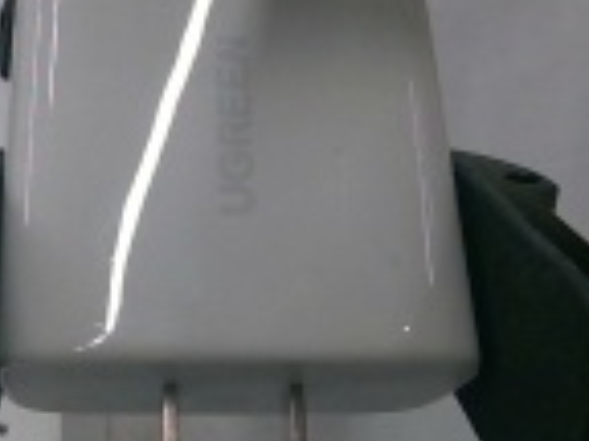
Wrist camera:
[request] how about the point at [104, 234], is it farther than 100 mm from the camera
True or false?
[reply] false
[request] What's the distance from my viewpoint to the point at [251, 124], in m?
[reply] 0.085 m
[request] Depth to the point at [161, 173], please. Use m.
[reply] 0.081 m
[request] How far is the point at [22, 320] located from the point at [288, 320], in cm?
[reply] 2.3 cm
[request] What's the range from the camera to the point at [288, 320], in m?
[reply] 0.078 m
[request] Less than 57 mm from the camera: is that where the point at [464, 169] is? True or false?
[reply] false
